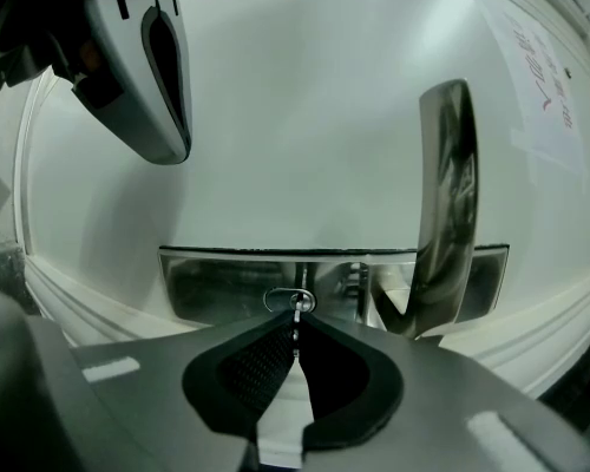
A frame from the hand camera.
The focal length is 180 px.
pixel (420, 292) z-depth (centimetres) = 6.8
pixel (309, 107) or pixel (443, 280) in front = pixel (443, 280)
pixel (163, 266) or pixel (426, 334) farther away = pixel (163, 266)
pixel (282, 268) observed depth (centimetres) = 12.3
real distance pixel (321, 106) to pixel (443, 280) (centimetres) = 13.1
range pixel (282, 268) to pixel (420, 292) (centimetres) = 8.5
